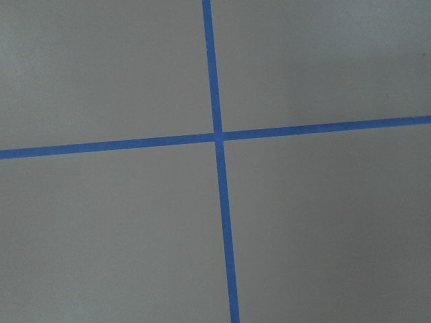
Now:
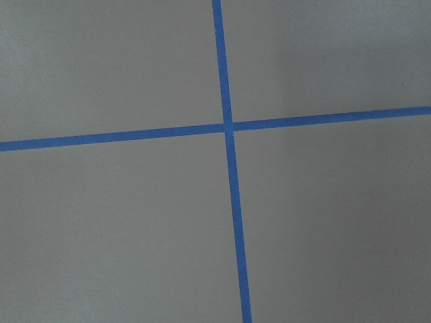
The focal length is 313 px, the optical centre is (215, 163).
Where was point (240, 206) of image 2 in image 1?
[229, 213]
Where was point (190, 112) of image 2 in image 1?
[181, 122]
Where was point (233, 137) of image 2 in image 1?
[223, 146]
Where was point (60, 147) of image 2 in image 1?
[55, 155]
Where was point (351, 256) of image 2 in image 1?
[337, 262]
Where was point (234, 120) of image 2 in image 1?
[224, 130]
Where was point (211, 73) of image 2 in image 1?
[202, 85]
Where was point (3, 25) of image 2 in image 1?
[1, 37]
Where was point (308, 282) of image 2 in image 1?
[295, 287]
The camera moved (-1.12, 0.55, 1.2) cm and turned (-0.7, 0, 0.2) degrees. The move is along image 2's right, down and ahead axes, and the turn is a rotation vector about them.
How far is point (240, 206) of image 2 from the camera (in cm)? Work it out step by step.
In image 1: (229, 213)
Lens distortion: small
Corrected for the turn = (229, 213) rotated by (0.7, 0, -0.2) degrees = (229, 209)
Shift in x = 229 - 240 = -11 px
Pixels from centre = 229 - 215 = 14 px
Depth = (focal length * move right - pixels from centre * move ahead) / shift = (313 * (-1.12) - 14 * 1.2) / (-11) = (-350.56 - 16.8) / (-11) = -367.36 / (-11) = 33.4 cm
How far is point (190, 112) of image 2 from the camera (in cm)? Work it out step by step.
In image 1: (181, 122)
Lens distortion: small
Corrected for the turn = (181, 122) rotated by (0.7, 0, -0.2) degrees = (181, 118)
Shift in x = 181 - 190 = -9 px, too small to triangulate
Estimated depth ≈ 34.7 cm
